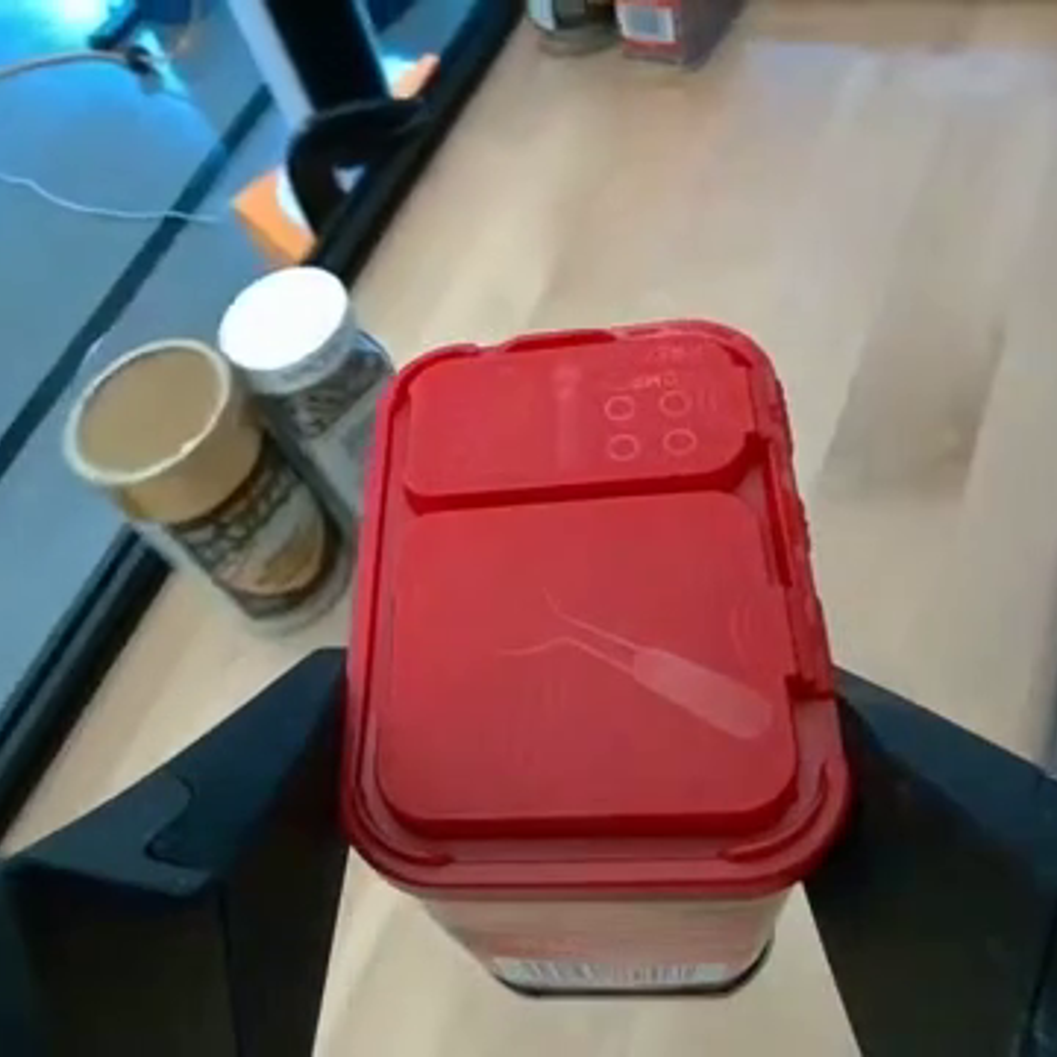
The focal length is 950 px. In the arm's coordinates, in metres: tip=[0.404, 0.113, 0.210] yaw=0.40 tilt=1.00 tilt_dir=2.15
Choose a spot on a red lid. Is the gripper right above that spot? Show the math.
Red lid: at (594, 714)
Spot straight below the gripper: (542, 704)
Offset right in the picture ≈ 0.008 m
Offset up in the picture ≈ -0.010 m
Picture right, in the arm's axes = (cos(yaw), sin(yaw)) = (cos(0.40), sin(0.40)) = (0.921, 0.389)
Picture up, in the arm's axes = (-sin(yaw), cos(yaw)) = (-0.389, 0.921)
Move = offset right × picture right + offset up × picture up = 0.008 × (0.921, 0.389) + (-0.010) × (-0.389, 0.921) = (0.011, -0.006) m
Goal = tip + move = (0.404, 0.113) + (0.011, -0.006) = (0.415, 0.107) m
Length of the move = √(0.011² + (-0.006)²) = 0.013 m
Lined up (within 0.02 m)? 0.013 < 0.02, so yes
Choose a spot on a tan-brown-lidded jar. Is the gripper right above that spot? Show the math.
Tan-brown-lidded jar: at (162, 441)
Spot straight below the gripper: (542, 704)
Offset right in the picture ≈ -0.135 m
Offset up in the picture ≈ 0.155 m
Picture right, in the arm's axes = (cos(yaw), sin(yaw)) = (cos(0.40), sin(0.40)) = (0.921, 0.389)
Picture up, in the arm's axes = (-sin(yaw), cos(yaw)) = (-0.389, 0.921)
Move = offset right × picture right + offset up × picture up = -0.135 × (0.921, 0.389) + 0.155 × (-0.389, 0.921) = (-0.185, 0.090) m
Goal = tip + move = (0.404, 0.113) + (-0.185, 0.090) = (0.219, 0.203) m
Length of the move = √((-0.185)² + 0.090²) = 0.206 m
Lined up (within 0.02 m)? 0.206 ≥ 0.02, so no
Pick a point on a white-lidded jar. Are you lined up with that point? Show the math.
White-lidded jar: at (318, 368)
Spot straight below the gripper: (542, 704)
Offset right in the picture ≈ -0.085 m
Offset up in the picture ≈ 0.178 m
Picture right, in the arm's axes = (cos(yaw), sin(yaw)) = (cos(0.40), sin(0.40)) = (0.921, 0.389)
Picture up, in the arm's axes = (-sin(yaw), cos(yaw)) = (-0.389, 0.921)
Move = offset right × picture right + offset up × picture up = -0.085 × (0.921, 0.389) + 0.178 × (-0.389, 0.921) = (-0.148, 0.131) m
Goal = tip + move = (0.404, 0.113) + (-0.148, 0.131) = (0.256, 0.244) m
Length of the move = √((-0.148)² + 0.131²) = 0.198 m
Lined up (within 0.02 m)? 0.198 ≥ 0.02, so no
